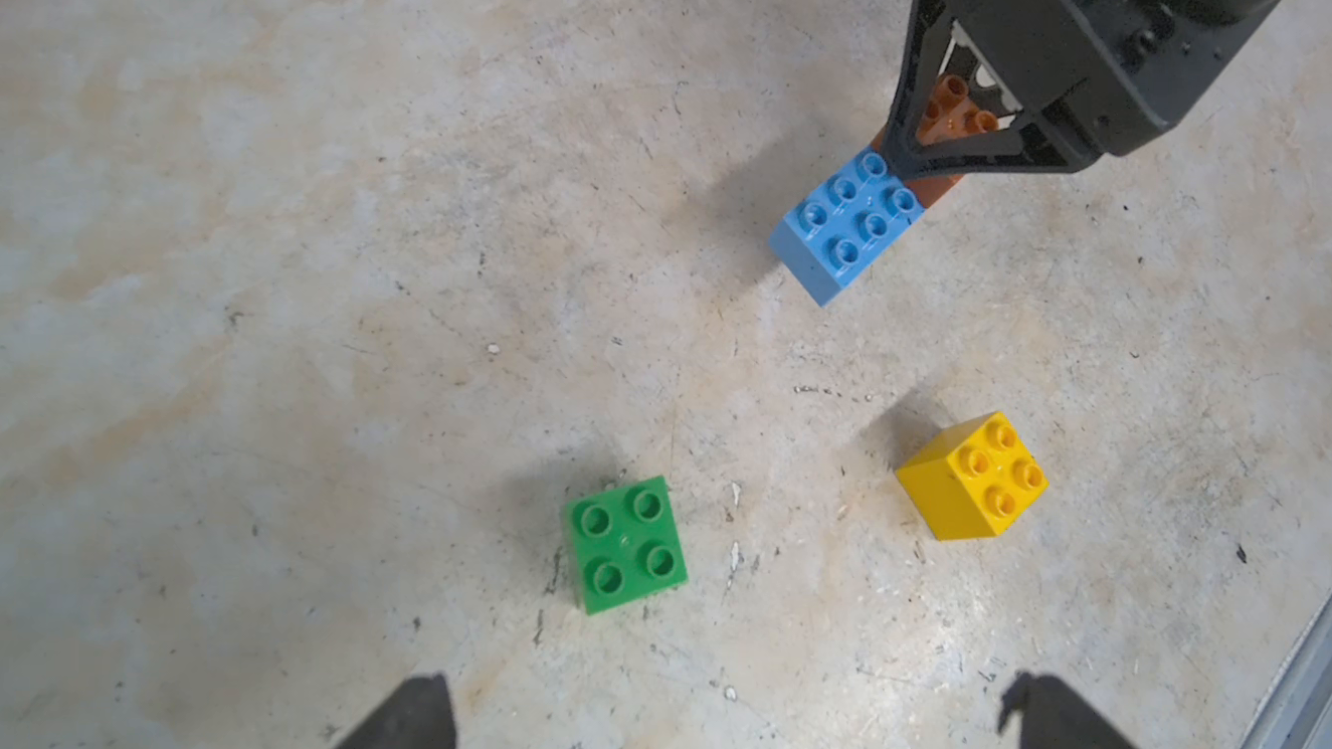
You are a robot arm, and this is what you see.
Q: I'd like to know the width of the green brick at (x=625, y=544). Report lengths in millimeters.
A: 31 millimetres
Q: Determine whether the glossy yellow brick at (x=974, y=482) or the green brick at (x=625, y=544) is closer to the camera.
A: the green brick
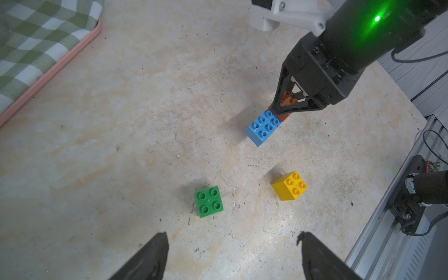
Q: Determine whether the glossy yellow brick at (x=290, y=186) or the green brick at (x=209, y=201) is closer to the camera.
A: the green brick
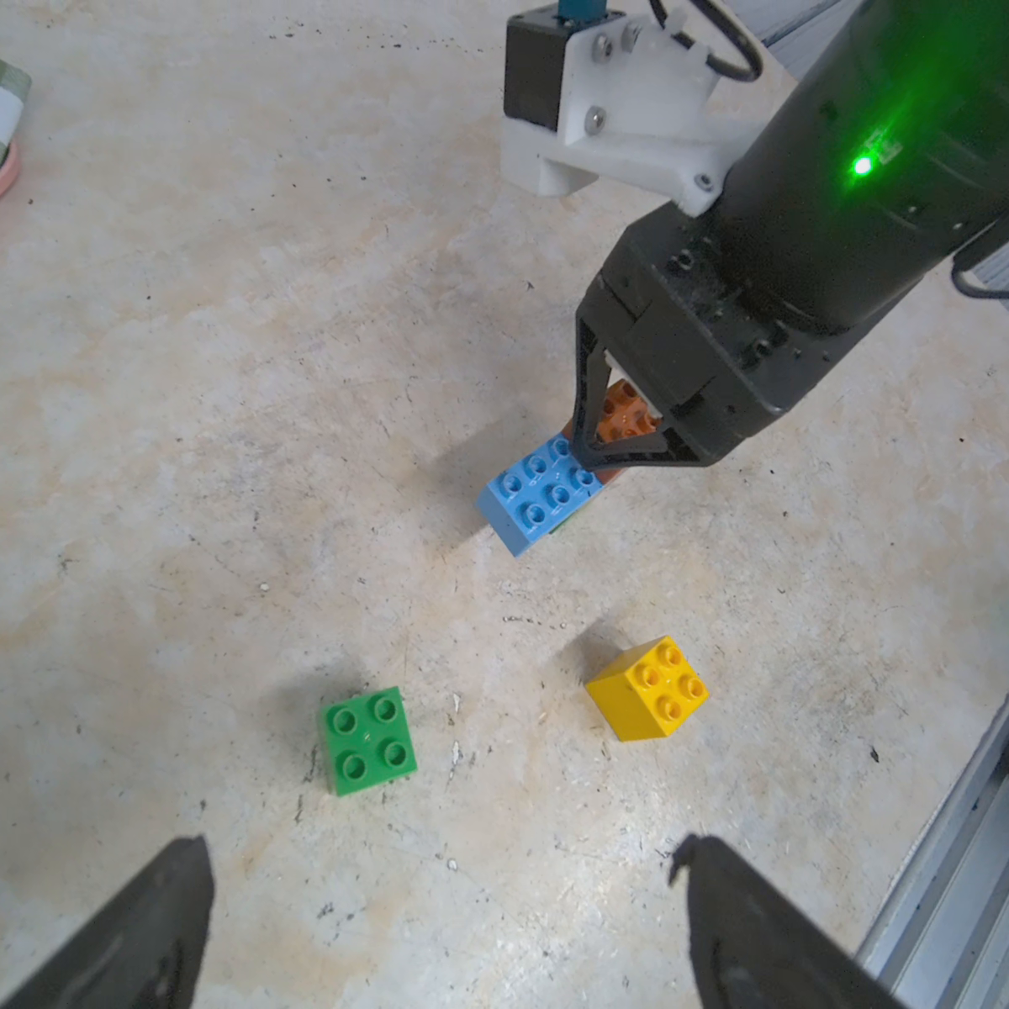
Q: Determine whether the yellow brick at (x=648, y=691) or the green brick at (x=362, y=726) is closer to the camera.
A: the green brick
